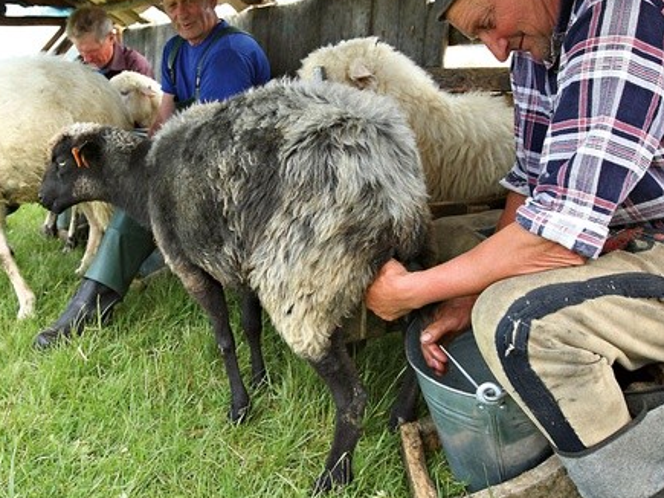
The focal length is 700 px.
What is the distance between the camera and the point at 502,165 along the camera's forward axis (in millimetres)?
3931

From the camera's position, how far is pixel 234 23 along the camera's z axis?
19.1 feet

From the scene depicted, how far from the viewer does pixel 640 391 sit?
6.78 feet

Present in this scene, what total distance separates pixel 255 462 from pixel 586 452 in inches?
50.3

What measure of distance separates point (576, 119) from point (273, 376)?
6.77 feet

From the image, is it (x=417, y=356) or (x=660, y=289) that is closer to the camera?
(x=660, y=289)

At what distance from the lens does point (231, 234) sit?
2.72 metres

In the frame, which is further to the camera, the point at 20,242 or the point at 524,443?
the point at 20,242

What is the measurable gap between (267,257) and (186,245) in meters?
0.59

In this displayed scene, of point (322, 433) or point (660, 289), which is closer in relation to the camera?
point (660, 289)

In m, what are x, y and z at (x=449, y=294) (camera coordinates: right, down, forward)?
(0.35, 0.14, 2.12)

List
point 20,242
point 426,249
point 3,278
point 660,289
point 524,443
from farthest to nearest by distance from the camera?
point 20,242, point 3,278, point 426,249, point 524,443, point 660,289

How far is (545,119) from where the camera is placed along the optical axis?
246 cm

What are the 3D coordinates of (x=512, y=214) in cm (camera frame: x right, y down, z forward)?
(65, -12, 262)

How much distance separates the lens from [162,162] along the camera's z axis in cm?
308

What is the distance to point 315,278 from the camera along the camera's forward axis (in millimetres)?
2462

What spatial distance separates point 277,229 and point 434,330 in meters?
0.66

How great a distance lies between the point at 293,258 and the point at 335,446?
2.44 feet

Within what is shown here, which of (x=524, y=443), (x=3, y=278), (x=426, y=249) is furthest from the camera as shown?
(x=3, y=278)

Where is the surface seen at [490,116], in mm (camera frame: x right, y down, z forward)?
(868, -726, 3983)

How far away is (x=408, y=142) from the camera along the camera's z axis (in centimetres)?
263

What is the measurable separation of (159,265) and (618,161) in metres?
3.43

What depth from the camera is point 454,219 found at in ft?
10.6
